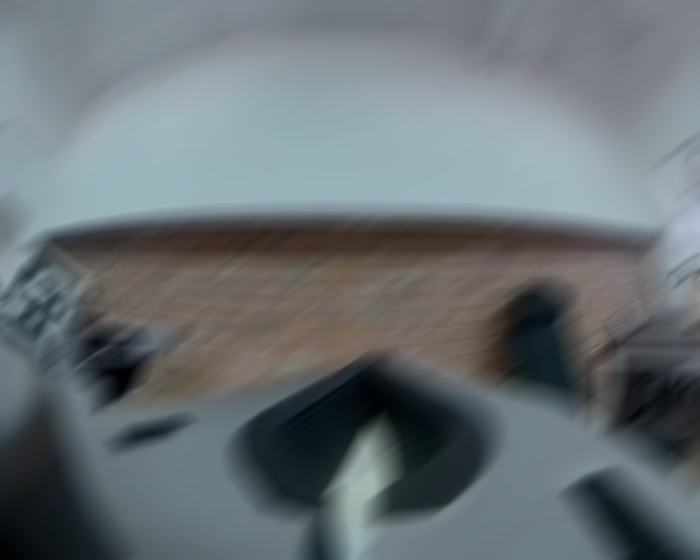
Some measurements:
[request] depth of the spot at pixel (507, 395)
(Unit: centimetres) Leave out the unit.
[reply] 6.2
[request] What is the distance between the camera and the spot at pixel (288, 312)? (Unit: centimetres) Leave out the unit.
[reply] 75.2
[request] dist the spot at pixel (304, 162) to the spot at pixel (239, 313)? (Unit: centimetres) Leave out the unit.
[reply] 61.1
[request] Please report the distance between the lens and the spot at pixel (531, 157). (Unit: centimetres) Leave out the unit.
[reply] 73.5
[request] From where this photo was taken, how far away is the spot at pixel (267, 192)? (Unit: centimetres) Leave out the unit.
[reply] 68.8
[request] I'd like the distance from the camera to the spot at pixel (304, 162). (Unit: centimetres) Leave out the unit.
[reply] 71.1
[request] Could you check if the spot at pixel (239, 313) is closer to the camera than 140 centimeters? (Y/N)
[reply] Y
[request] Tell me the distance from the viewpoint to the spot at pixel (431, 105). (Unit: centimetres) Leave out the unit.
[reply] 78.0
